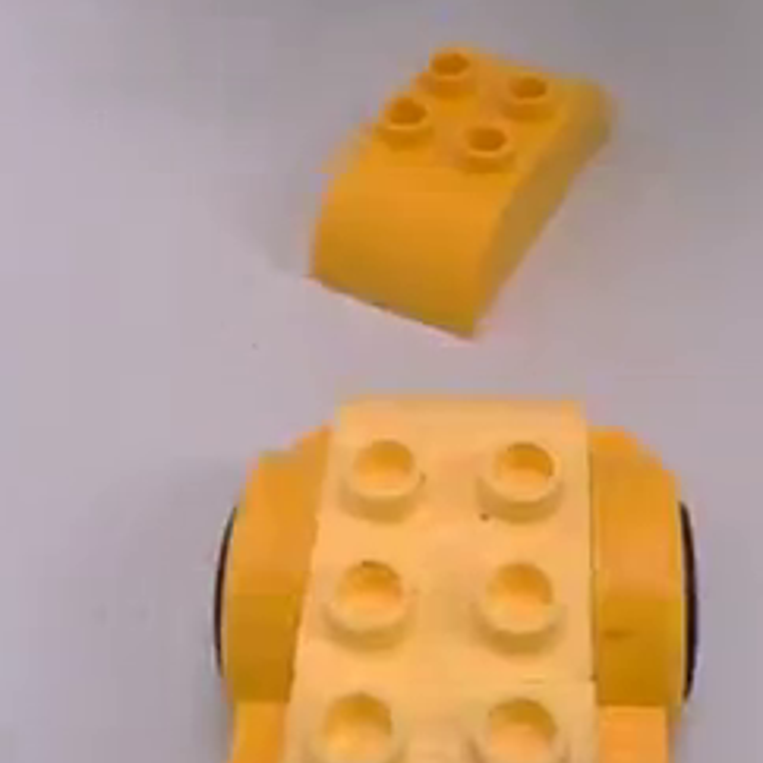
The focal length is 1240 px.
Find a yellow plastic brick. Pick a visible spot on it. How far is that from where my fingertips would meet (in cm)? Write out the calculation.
Where the fingertips would meet: pixel (556, 733), depth ≈ 9.5 cm
Yellow plastic brick: pixel (455, 178), depth ≈ 21.3 cm
Forward = object depth - fingertip depth = 21.3 - 9.5 = 11.8 cm
Right of the fingertips ≈ -1.7 cm
Down from the fingertips ≈ -5.3 cm
Distance = √(forward² + right² + down²) = √(11.8² + (-1.7)² + (-5.3)²) = 13.0 cm
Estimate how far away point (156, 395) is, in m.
0.204
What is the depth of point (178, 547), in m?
0.185
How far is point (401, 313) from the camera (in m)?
0.218
